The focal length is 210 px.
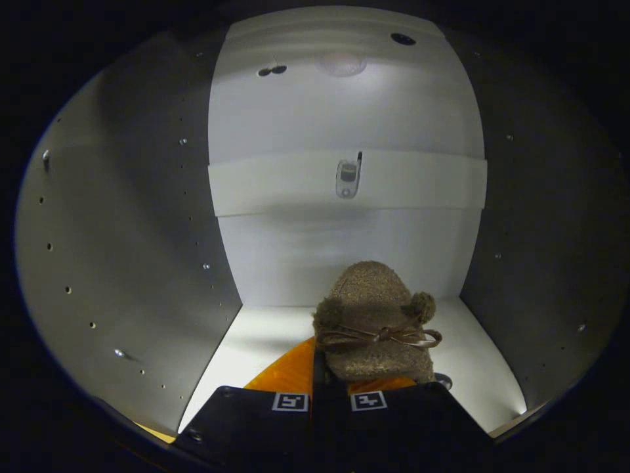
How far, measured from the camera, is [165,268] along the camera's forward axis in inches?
6.76

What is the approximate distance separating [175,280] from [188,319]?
0.052 m

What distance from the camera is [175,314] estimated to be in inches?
6.81

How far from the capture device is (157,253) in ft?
0.538

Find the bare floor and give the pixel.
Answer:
[482,368]

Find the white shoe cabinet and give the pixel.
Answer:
(121, 249)

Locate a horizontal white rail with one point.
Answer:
(272, 187)

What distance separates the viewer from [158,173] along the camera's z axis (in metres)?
0.160

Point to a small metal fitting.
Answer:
(348, 179)

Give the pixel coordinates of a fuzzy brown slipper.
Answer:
[374,309]

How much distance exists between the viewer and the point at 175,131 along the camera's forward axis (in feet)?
0.553

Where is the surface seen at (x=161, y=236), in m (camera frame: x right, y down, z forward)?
(-0.149, -0.002, 0.171)

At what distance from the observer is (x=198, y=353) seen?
0.187 metres

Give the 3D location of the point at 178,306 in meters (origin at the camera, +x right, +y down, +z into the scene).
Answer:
(-0.144, 0.081, 0.181)

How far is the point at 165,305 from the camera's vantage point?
0.535ft

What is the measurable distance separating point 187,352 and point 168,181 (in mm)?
206

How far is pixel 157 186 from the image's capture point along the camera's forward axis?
0.161 m
